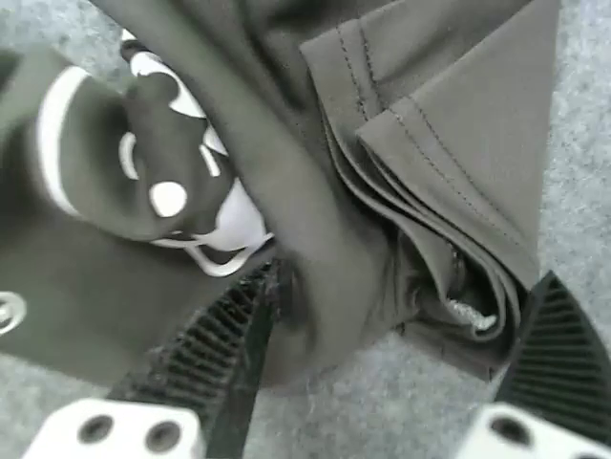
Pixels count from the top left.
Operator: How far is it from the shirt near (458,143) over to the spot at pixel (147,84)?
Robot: 9.8 cm
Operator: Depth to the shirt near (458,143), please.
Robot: 14.1 cm
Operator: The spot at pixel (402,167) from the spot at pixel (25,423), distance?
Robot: 18.9 cm
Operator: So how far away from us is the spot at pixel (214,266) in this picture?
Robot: 15.2 cm
